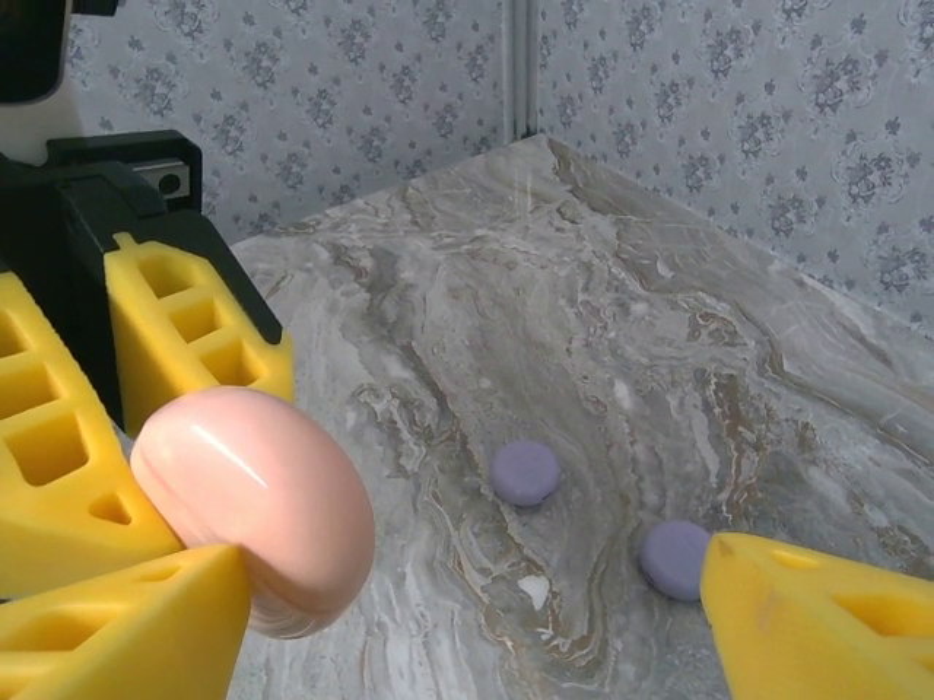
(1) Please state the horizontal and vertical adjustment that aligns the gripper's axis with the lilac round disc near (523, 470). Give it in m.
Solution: 0.036 to the right, 0.180 down
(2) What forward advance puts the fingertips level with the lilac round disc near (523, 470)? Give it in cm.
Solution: 25.5
